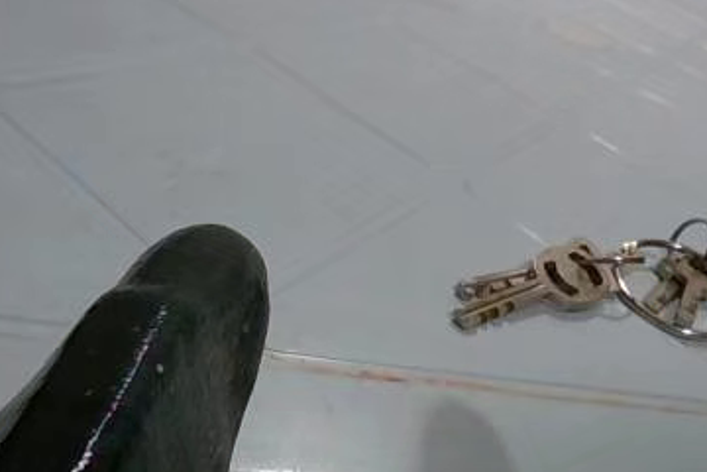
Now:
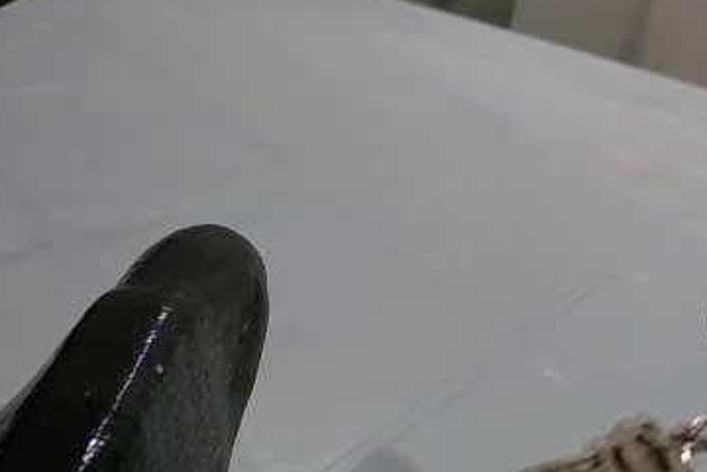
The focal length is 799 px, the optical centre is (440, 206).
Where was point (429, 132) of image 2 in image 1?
[369, 4]
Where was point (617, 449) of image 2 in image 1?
[551, 264]
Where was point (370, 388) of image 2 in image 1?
[306, 214]
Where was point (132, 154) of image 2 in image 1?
[57, 14]
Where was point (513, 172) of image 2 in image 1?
[455, 40]
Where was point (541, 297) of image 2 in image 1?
[480, 144]
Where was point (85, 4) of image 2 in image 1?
out of view
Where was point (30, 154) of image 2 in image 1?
out of view
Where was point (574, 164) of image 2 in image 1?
[518, 35]
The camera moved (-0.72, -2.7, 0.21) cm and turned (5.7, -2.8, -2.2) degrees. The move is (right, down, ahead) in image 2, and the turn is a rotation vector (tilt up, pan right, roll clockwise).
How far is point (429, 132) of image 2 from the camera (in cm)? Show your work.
Match in image 1: (369, 4)
Lens distortion: small
Corrected for the turn = (369, 4) rotated by (-5.7, 2.8, 2.2) degrees = (415, 85)
Shift in y = 85 - 132 = -47 px
Pixels from centre = 85 - 206 = -121 px
Depth = (focal length * move down - pixels from centre * move ahead) / shift = (799 * (-2.7) - (-121) * 0.21) / (-47) = (-2157.3 - (-25.41)) / (-47) = -2131.89 / (-47) = 45.4 cm
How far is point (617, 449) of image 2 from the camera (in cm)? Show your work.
Match in image 1: (551, 264)
Lens distortion: small
Corrected for the turn = (551, 264) rotated by (-5.7, 2.8, 2.2) degrees = (589, 351)
Shift in y = 351 - 449 = -98 px
Pixels from centre = 351 - 206 = 145 px
Depth = (focal length * move down - pixels from centre * move ahead) / shift = (799 * (-2.7) - 145 * 0.21) / (-98) = (-2157.3 - 30.45) / (-98) = -2187.75 / (-98) = 22.3 cm
